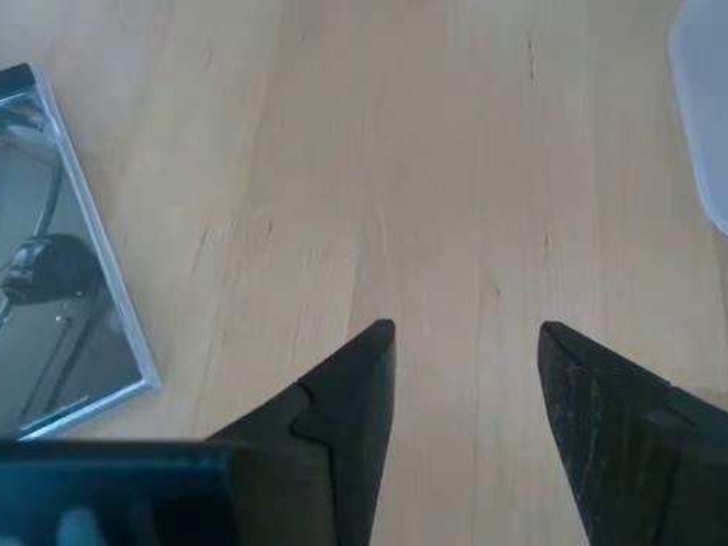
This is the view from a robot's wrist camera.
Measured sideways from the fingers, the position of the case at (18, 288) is 14.7 cm left.
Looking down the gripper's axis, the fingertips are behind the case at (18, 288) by 5.6 cm.
